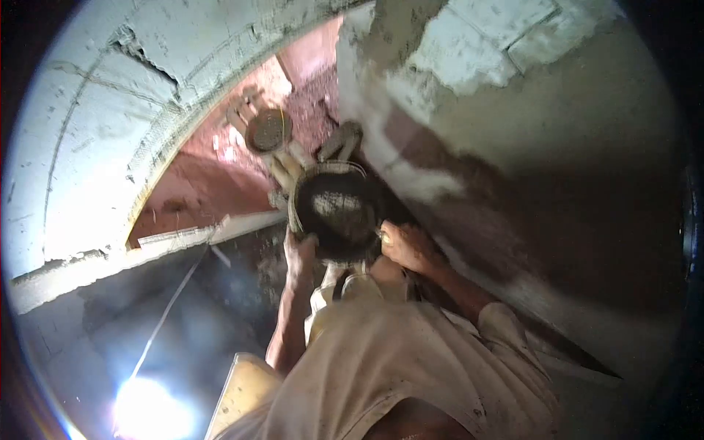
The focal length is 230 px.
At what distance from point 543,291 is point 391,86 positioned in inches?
47.81

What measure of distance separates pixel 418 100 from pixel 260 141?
35.69 inches

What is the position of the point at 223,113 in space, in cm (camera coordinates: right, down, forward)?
(-91.3, -79.0, 127.9)

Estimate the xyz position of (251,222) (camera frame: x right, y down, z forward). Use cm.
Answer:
(-55.7, -1.1, 116.7)

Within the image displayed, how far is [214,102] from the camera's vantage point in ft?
1.173

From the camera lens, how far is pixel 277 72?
2.367 m

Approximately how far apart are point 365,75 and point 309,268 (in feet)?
2.623

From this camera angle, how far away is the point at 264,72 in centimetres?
244.1

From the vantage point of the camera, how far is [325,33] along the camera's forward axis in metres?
1.793

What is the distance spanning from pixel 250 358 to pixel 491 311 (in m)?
0.401

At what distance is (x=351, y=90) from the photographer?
105.5cm

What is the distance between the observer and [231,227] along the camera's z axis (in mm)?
1015

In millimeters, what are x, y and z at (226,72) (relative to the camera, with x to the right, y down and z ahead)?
(-255, -308, 325)

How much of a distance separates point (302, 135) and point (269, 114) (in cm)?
151.1

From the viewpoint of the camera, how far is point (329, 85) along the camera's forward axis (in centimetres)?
263.2

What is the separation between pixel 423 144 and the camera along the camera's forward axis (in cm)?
92.9

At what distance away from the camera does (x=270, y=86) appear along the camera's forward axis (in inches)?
98.87
